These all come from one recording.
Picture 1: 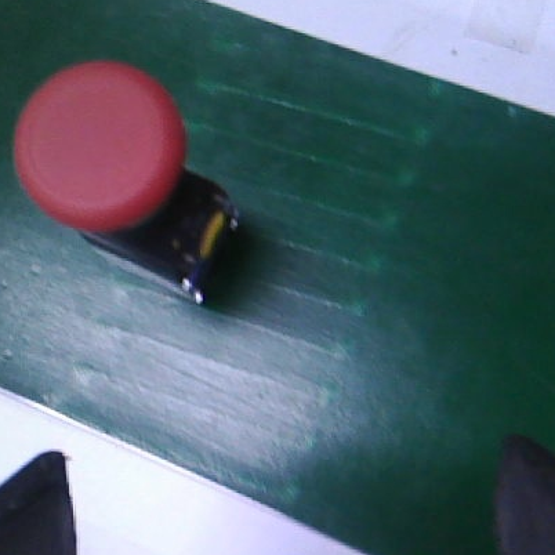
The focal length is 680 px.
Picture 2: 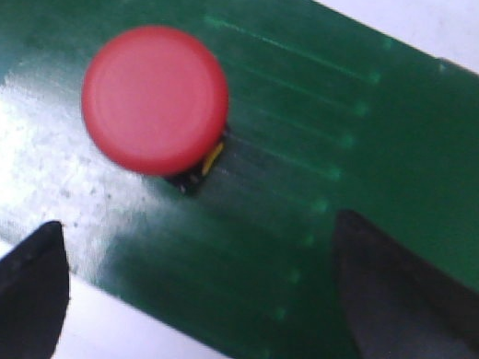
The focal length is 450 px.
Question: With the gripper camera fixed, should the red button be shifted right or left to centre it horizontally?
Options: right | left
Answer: right

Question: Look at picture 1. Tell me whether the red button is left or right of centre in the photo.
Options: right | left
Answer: left

